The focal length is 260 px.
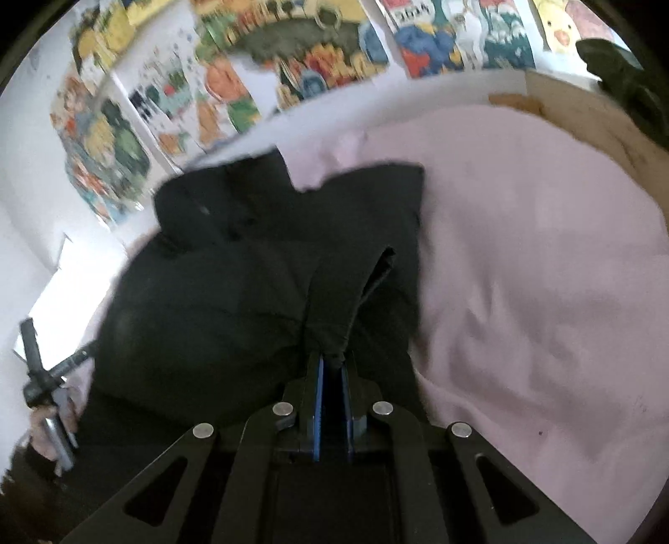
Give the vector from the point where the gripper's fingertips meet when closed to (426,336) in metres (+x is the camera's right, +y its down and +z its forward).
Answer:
(0.059, -0.008, 0.022)

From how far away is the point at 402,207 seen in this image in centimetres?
18.9

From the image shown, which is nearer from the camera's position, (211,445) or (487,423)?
(211,445)

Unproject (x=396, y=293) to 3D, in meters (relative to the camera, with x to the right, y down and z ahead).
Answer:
(0.043, 0.001, 0.164)

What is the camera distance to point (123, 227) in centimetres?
68.1

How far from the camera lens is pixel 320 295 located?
0.15m

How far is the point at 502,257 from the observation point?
5.12 inches

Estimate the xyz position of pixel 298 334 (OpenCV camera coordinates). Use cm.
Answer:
(-1.9, 2.5, 14.7)

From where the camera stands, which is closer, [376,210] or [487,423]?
[487,423]

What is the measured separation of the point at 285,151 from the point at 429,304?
398 mm

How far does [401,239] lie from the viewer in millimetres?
176

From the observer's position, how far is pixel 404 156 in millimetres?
258

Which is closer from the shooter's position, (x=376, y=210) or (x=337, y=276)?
(x=337, y=276)

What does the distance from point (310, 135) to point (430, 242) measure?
1.251 ft

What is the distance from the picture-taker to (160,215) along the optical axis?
30.4 centimetres

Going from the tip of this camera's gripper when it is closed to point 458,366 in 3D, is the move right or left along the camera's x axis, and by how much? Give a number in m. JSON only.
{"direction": "right", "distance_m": 0.072}

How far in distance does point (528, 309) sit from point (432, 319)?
6.3 centimetres

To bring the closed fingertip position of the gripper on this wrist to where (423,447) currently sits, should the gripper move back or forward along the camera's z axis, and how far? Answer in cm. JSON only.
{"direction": "back", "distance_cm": 7.2}

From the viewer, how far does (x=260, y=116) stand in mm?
400

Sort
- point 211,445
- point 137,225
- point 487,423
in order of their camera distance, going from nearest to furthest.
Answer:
point 211,445
point 487,423
point 137,225

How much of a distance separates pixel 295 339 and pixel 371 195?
12.9 cm

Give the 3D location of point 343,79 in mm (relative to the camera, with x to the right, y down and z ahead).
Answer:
(22, -366, 331)

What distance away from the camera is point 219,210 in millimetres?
314

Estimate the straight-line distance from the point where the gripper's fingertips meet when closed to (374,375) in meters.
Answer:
0.03

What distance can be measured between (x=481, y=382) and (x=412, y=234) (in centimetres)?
11.5

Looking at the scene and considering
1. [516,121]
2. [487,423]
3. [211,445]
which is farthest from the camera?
[516,121]

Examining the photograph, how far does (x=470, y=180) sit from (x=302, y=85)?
368 mm
